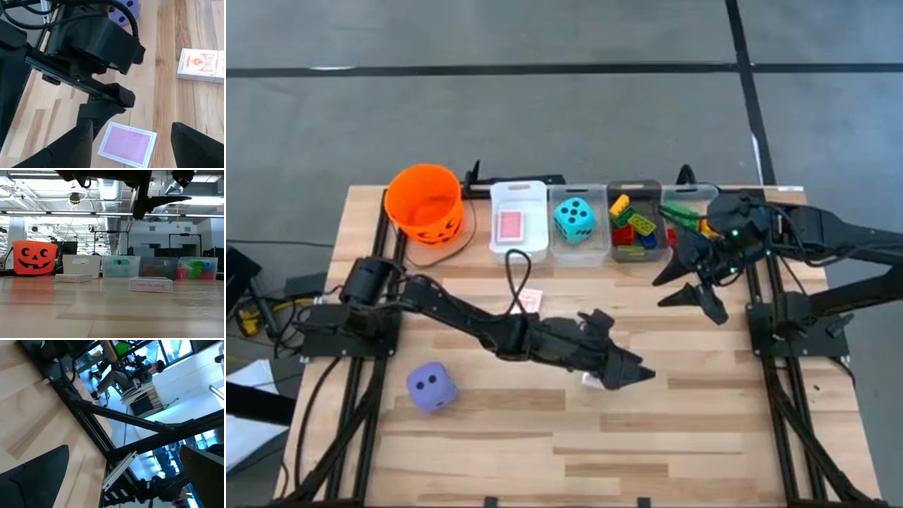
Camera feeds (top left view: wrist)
how far forward along the tool axis is the pink-backed card pack located at (127, 144) relative to the finger tips
Report lengths in m.
Around 0.238 metres.
